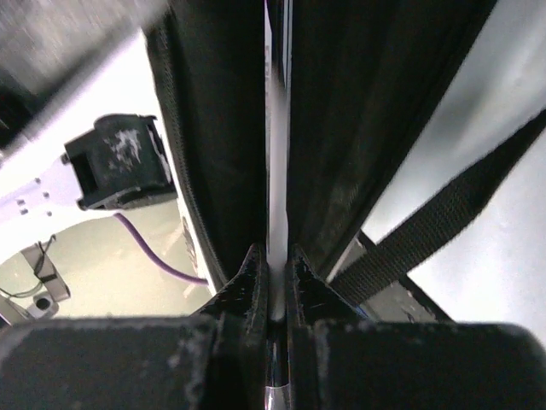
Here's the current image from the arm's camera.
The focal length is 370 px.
> Between the spot at pixel x=129, y=175 and the spot at pixel x=144, y=289, how much farther out is the latter? Measure in centimetres. Format: JSON
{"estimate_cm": 208.9}
> Estimate the camera's range to the spot at pixel x=362, y=35. Measure in centimetres. Format: JSON
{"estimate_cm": 13.9}
> Determine whether the spot at pixel x=286, y=282 or the spot at pixel x=98, y=173 is closer to the camera. Format: JSON
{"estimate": "spot at pixel x=286, y=282"}
> Please determine whether the spot at pixel x=115, y=245 is closer to the camera than the spot at pixel x=3, y=278. Format: JSON
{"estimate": false}
> How far would I have to move to get from the spot at pixel x=286, y=282 to the spot at pixel x=98, y=173 in a straight line? Measure in centimetres. Format: JSON
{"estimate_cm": 29.1}
